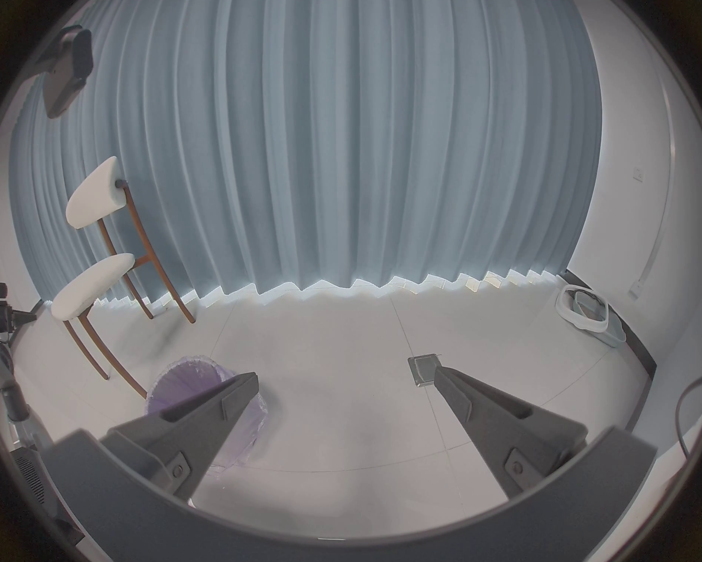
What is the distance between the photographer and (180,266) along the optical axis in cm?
83.4

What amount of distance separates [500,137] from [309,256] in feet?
3.391

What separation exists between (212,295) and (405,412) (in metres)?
1.101

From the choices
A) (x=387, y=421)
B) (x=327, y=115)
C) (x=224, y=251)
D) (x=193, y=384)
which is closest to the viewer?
(x=193, y=384)

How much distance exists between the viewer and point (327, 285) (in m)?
1.034

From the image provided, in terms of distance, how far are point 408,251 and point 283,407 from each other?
0.836m

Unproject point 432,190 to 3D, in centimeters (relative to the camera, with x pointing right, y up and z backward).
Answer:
(34.6, 37.9, -73.1)

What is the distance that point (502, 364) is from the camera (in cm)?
59.4

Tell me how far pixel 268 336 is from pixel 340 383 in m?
0.360

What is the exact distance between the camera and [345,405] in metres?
0.525

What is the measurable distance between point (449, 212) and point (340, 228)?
1.664ft

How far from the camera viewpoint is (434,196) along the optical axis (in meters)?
0.739

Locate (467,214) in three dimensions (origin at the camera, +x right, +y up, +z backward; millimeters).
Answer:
(546, 313, -789)

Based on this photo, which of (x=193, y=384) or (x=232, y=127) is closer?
(x=193, y=384)

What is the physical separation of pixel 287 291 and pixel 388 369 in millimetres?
648

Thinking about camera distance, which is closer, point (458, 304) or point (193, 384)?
point (193, 384)

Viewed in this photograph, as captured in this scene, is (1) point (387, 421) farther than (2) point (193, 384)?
Yes

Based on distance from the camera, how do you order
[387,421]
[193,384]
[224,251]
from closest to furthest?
[193,384], [387,421], [224,251]

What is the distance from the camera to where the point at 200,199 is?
0.636 meters

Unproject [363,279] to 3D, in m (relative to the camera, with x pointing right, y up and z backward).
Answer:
(0.065, 0.008, -0.984)

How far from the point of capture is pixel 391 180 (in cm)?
67.6

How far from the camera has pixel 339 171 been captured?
2.149ft

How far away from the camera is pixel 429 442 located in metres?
0.418
